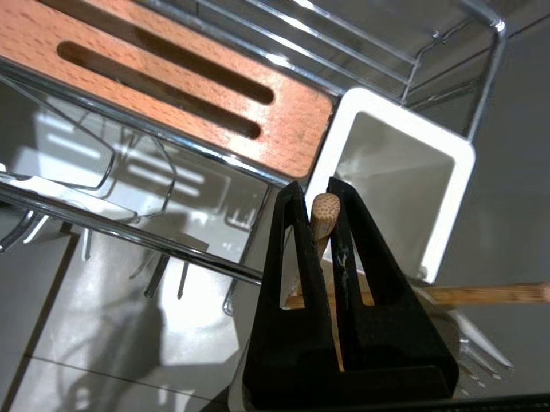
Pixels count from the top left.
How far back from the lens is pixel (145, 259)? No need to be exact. about 30 inches
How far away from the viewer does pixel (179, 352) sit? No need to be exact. about 30 inches
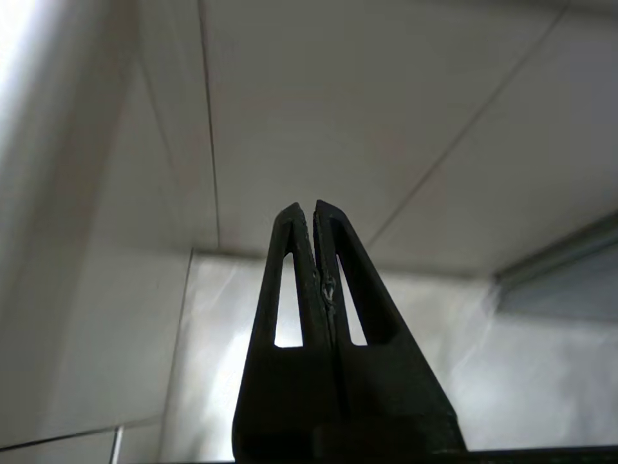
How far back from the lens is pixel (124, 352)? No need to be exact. about 19 inches
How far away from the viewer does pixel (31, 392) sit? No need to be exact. about 11 inches
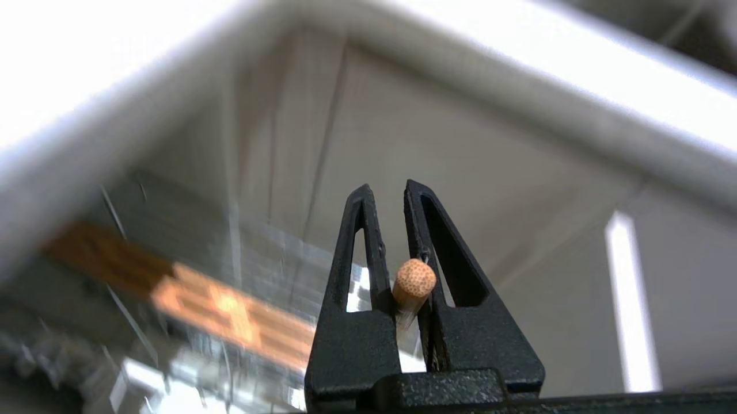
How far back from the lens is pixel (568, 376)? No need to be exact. about 27 inches
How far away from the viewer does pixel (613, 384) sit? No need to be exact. about 26 inches
